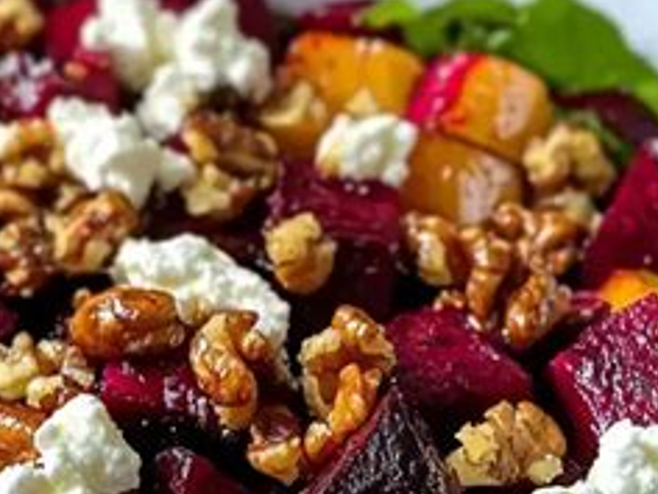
The span of the crumbled goat cheese at pixel (202, 280) along its longest direction is 2.8 cm.
From the viewpoint of this photo, the crumbled goat cheese at pixel (202, 280) is 50.1 cm away.
